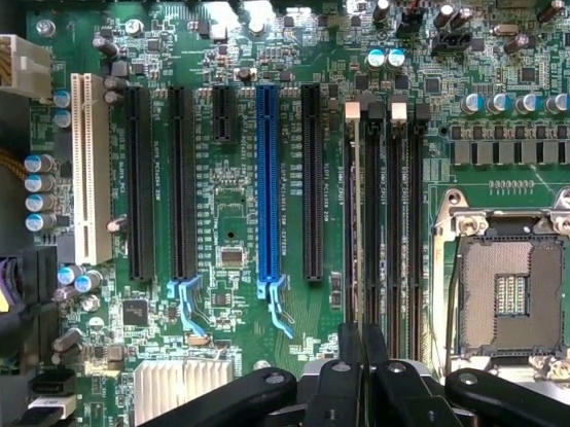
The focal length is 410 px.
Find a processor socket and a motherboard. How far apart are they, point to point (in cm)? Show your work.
Processor socket: pixel (511, 288), depth ≈ 19.4 cm
Motherboard: pixel (236, 47), depth ≈ 19.2 cm
Gap across the image ≈ 17.6 cm
Depth gap = 19.4 - 19.2 = 0.2 cm
Total distance = √(gap across the image² + depth gap²) = √(17.6² + 0.2²) = 17.6 cm
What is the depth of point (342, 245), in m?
0.20
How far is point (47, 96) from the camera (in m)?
0.19
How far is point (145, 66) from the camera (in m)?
0.19
